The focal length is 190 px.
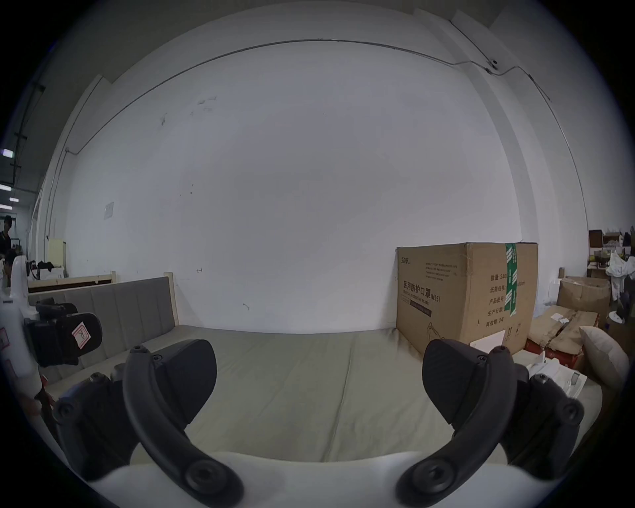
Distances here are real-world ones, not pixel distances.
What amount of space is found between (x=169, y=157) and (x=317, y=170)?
1.247 meters

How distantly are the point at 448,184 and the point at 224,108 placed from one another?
5.887 feet

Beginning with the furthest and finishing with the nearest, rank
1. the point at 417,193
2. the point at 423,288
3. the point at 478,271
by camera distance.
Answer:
the point at 417,193, the point at 423,288, the point at 478,271

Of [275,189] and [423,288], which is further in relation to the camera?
[275,189]

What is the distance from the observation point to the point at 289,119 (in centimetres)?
107.3

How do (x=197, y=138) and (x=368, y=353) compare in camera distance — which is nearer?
(x=368, y=353)

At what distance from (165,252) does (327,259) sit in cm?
116.4

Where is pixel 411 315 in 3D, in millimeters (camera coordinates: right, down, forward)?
(480, 311, 846)

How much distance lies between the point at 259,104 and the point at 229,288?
1.345m

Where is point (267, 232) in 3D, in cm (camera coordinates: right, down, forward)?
(-29.6, -12.5, 107.5)

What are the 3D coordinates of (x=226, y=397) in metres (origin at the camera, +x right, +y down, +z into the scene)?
(-0.300, 0.472, 0.455)

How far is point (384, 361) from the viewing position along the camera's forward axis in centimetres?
68.0

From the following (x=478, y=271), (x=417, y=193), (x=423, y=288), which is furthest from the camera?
(x=417, y=193)

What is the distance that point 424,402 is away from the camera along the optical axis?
1.291 feet

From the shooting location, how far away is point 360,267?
1.069m

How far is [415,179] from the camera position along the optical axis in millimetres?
1057

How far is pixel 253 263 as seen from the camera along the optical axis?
1.075 m

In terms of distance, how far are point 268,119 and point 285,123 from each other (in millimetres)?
139

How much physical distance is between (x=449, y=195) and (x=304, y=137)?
1067 millimetres

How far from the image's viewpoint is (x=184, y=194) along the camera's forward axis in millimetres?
1081

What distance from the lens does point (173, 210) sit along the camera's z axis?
1.081m

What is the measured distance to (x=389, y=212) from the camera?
106.3 cm
